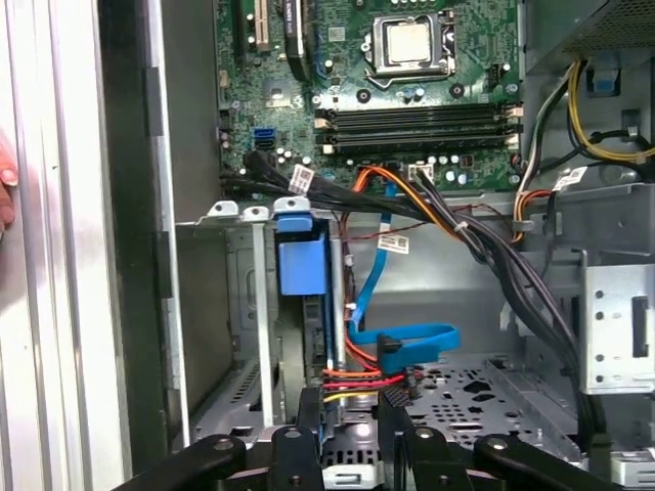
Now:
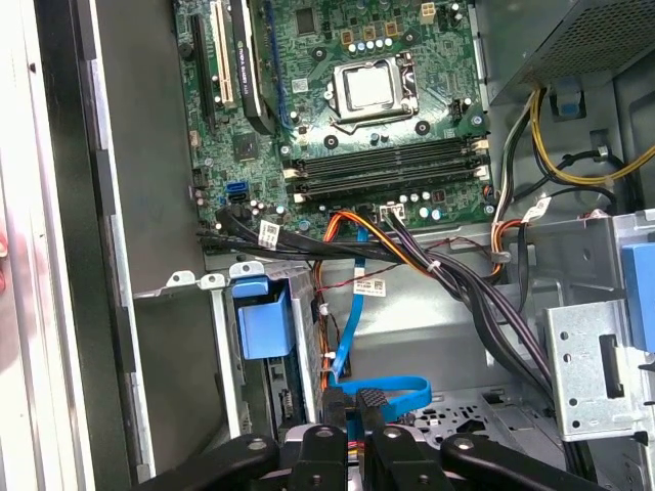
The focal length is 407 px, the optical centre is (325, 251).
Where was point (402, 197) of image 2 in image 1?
[431, 159]
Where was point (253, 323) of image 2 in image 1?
[293, 260]
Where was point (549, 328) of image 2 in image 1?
[583, 288]
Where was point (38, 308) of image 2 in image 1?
[47, 241]
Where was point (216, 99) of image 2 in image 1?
[249, 40]
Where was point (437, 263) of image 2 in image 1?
[465, 224]
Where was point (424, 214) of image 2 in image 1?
[450, 177]
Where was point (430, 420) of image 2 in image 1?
[436, 379]
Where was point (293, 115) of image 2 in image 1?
[328, 63]
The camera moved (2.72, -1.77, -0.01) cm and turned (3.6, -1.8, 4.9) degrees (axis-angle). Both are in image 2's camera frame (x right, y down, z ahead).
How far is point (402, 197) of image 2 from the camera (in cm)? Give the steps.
Match in image 1: (431, 159)
Lens distortion: small
Corrected for the turn = (431, 159) rotated by (-3.6, 1.8, -4.9) degrees = (436, 176)
Disparity in x = 436 - 402 = 34 px
Pixels from centre = 436 - 325 = 111 px
Depth = (focal length · move right - pixels from centre · move ahead) / disparity = (407 · 2.72 - 111 · (-0.01)) / 34 = (1107.04 - (-1.11)) / 34 = 1108.15 / 34 = 32.6 cm
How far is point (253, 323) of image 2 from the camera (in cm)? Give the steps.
Match in image 1: (293, 260)
Lens distortion: small
Corrected for the turn = (293, 260) rotated by (-3.6, 1.8, -4.9) degrees = (308, 288)
Disparity in x = 308 - 253 = 55 px
Pixels from centre = 308 - 325 = -17 px
Depth = (focal length · move right - pixels from centre · move ahead) / disparity = (407 · 2.72 - (-17) · (-0.01)) / 55 = (1107.04 - 0.17) / 55 = 1106.87 / 55 = 20.1 cm
